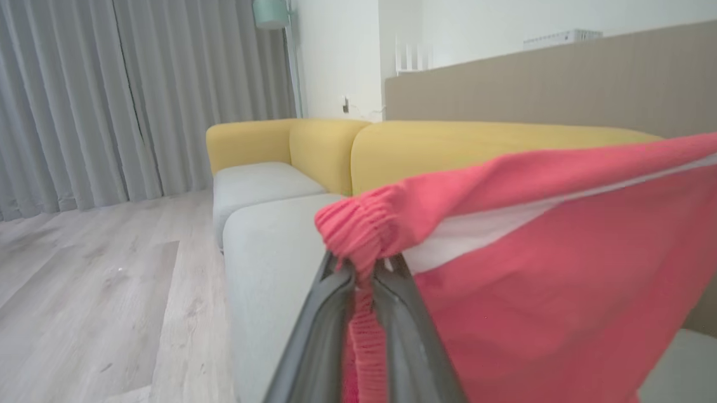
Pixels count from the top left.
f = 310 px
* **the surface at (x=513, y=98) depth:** 1.0 metres
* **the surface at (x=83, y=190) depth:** 2.8 metres
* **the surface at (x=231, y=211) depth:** 1.4 metres
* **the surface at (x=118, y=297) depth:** 1.3 metres
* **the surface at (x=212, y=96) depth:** 3.1 metres
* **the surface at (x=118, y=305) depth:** 1.3 metres
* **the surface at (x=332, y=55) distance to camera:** 2.2 metres
